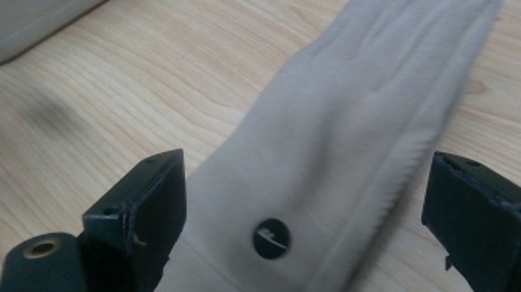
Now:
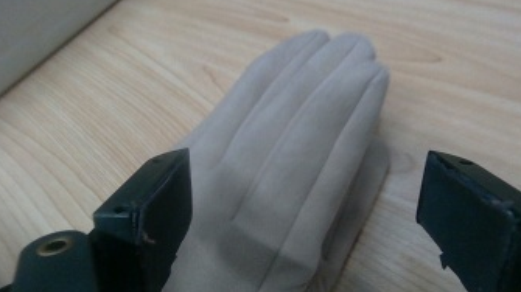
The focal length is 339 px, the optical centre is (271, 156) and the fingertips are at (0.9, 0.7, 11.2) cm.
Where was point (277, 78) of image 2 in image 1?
[378, 20]
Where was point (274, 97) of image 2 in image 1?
[378, 34]
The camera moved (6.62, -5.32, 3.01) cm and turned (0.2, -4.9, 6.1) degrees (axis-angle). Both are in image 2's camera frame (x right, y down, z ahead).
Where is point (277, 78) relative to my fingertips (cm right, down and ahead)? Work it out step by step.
Match in image 1: (378, 20)
Lens distortion: small
With the camera's turn undone = (378, 20) rotated by (-0.2, 4.9, -6.1) degrees = (395, 5)
Parallax in x = 395 - 277 = 118 px
Pixels from centre = 395 - 271 = 124 px
Depth = (focal length · move right - pixels from centre · move ahead) / parallax = (339 · 6.62 - 124 · 3.01) / 118 = (2244.18 - 373.24) / 118 = 1870.94 / 118 = 15.9 cm
Right of the camera = (x - centre x) · depth / focal length = (277 - 271) · 15.9 / 339 = 0.3 cm
Down from the camera = (y - centre y) · depth / focal length = (78 - 156) · 15.9 / 339 = -3.7 cm
Offset = (right, down, depth) - fingertips = (0.3, -3.7, 15.9) - (0.9, 0.7, 11.2) = (-0.6, -4.4, 4.7) cm
If I closed now, would that point be between the fingertips? no
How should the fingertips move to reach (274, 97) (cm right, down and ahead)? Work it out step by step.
Match in image 1: (378, 34)
Lens distortion: small
With the camera's turn undone = (378, 34) rotated by (-0.2, 4.9, -6.1) degrees = (397, 19)
Parallax in x = 397 - 274 = 123 px
Pixels from centre = 397 - 271 = 126 px
Depth = (focal length · move right - pixels from centre · move ahead) / parallax = (339 · 6.62 - 126 · 3.01) / 123 = (2244.18 - 379.26) / 123 = 1864.92 / 123 = 15.2 cm
Right of the camera = (x - centre x) · depth / focal length = (274 - 271) · 15.2 / 339 = 0.1 cm
Down from the camera = (y - centre y) · depth / focal length = (97 - 156) · 15.2 / 339 = -2.6 cm
Offset = (right, down, depth) - fingertips = (0.1, -2.6, 15.2) - (0.9, 0.7, 11.2) = (-0.8, -3.3, 4.0) cm
If I closed now, would that point be between the fingertips? no
